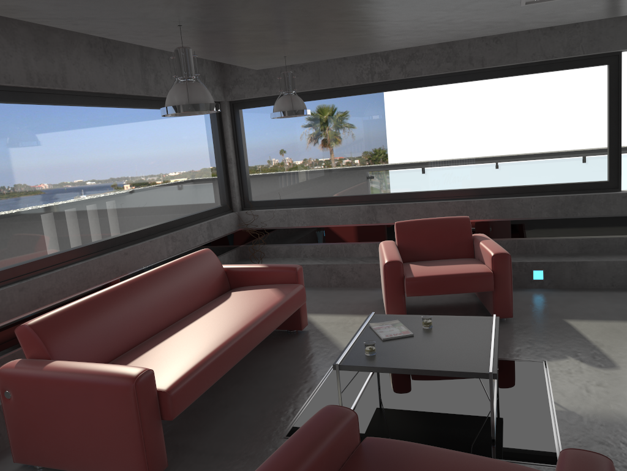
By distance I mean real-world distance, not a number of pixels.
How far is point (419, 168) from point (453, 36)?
2076 mm

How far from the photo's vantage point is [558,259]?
5973 millimetres

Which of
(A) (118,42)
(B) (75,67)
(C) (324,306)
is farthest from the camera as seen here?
(C) (324,306)

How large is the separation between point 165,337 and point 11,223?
156 cm

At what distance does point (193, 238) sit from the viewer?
6.43m

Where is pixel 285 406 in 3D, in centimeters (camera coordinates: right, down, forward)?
(-20, 121, 386)

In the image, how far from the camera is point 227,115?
731 cm

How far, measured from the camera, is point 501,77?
20.5 ft

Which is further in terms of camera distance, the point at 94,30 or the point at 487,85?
the point at 487,85

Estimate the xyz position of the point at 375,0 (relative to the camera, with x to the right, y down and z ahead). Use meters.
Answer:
(0.38, -1.44, 3.34)

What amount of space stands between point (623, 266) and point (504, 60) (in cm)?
255

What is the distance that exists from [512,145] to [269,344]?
366cm

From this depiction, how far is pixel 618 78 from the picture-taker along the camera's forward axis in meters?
5.83

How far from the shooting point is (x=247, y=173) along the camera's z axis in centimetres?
753

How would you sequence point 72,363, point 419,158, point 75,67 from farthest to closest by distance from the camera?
point 419,158, point 75,67, point 72,363

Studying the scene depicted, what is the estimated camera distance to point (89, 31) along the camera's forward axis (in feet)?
11.3

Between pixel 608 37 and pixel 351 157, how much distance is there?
3110 mm

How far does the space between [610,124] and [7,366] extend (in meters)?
6.08

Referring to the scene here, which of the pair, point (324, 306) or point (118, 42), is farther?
point (324, 306)

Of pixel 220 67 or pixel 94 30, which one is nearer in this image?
pixel 94 30

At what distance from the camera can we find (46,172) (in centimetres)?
461

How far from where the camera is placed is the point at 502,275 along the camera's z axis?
4.99 metres

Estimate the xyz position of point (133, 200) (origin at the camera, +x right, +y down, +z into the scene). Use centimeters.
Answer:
(-188, -37, 566)
